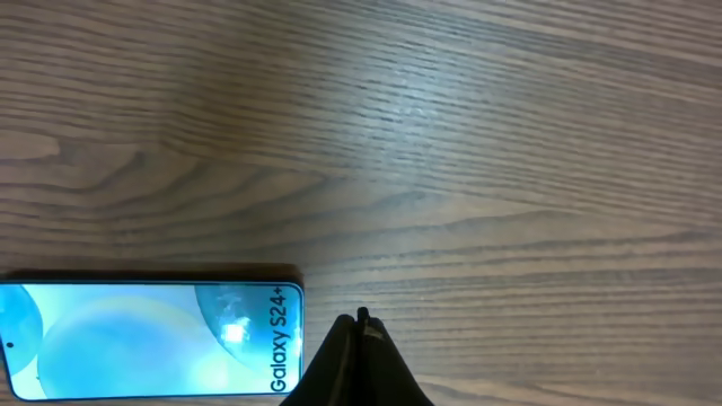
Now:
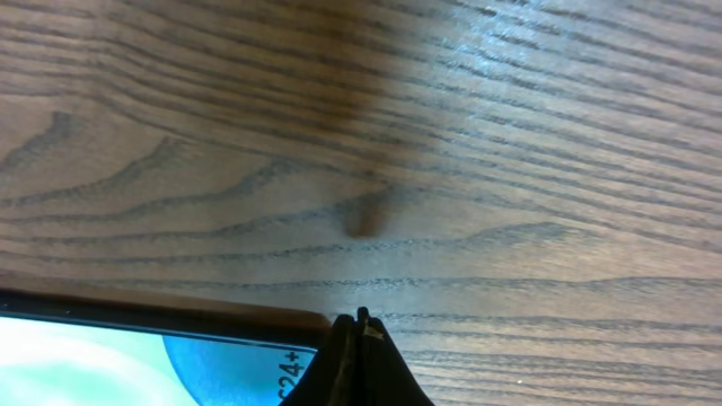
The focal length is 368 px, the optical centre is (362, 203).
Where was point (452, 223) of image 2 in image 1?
[363, 197]
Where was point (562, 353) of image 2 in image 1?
[442, 274]
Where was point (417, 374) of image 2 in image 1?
[359, 302]
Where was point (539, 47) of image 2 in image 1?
[390, 102]
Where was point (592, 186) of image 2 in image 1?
[432, 169]
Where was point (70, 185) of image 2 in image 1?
[139, 194]
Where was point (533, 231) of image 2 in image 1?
[408, 197]
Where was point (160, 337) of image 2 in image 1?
[193, 287]
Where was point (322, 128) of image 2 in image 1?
[287, 149]
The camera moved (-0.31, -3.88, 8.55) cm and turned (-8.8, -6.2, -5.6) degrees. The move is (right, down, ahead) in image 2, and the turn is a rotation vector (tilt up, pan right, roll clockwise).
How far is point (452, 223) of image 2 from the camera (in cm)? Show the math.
In image 1: (363, 197)
Lens distortion: small
Corrected for the turn = (363, 197) rotated by (8.8, 6.2, 5.6) degrees = (407, 142)
Disparity in y = 142 - 223 = -81 px
Pixels from centre = 142 - 203 = -61 px
Depth = (focal length * move down - pixels from centre * move ahead) / disparity = (368 * (-3.88) - (-61) * 8.55) / (-81) = (-1427.84 - (-521.55)) / (-81) = -906.29 / (-81) = 11.2 cm
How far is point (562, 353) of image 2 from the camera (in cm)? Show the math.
In image 1: (442, 274)
Lens distortion: small
Corrected for the turn = (442, 274) rotated by (8.8, 6.2, 5.6) degrees = (478, 227)
Disparity in y = 227 - 353 = -126 px
Pixels from centre = 227 - 203 = 24 px
Depth = (focal length * move down - pixels from centre * move ahead) / disparity = (368 * (-3.88) - 24 * 8.55) / (-126) = (-1427.84 - 205.2) / (-126) = -1633.04 / (-126) = 13.0 cm
